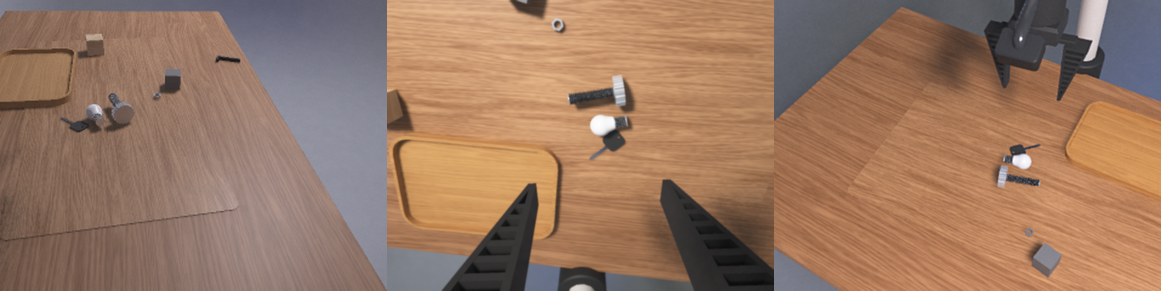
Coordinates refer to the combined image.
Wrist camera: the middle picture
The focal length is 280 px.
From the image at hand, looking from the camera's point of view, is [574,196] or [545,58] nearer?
[545,58]

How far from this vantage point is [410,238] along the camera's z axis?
0.497 meters

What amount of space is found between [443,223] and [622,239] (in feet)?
1.001

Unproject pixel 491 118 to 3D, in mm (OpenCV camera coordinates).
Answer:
(-126, -38, 402)

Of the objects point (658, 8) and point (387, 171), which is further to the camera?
point (387, 171)

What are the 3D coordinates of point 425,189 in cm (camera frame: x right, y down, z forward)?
(-24.5, 7.0, 45.0)

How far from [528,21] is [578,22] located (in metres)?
0.062

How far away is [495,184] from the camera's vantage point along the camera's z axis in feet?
1.454

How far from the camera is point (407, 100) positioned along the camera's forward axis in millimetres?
394

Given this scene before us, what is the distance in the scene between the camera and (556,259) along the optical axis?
50.8cm

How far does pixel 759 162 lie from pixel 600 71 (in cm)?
27.1

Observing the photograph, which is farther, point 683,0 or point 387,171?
point 387,171

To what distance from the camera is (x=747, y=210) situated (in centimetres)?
45.6

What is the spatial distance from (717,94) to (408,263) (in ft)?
5.848

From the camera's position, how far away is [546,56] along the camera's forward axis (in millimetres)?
365

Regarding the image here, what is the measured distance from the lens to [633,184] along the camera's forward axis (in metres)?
0.440

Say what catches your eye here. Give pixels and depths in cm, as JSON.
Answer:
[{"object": "key", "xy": [611, 142], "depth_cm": 40.9}, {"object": "bolt", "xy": [595, 94], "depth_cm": 36.0}, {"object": "nut", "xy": [553, 24], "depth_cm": 34.4}, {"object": "bulb", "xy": [606, 123], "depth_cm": 37.4}, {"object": "tray", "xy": [470, 181], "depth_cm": 44.2}]

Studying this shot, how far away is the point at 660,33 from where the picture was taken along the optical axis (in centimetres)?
35.1
